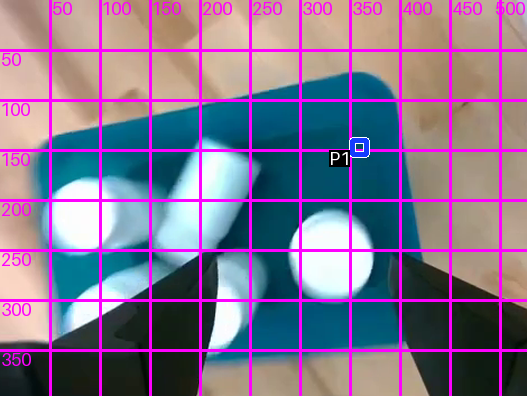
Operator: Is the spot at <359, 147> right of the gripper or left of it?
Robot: right
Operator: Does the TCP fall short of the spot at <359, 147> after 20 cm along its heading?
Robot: No
